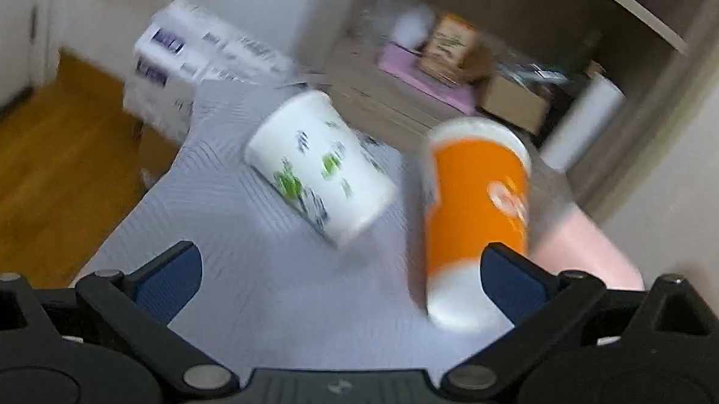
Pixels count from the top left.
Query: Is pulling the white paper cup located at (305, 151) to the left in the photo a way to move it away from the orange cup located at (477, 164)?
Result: Yes.
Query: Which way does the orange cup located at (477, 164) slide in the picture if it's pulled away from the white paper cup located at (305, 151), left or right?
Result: Right.
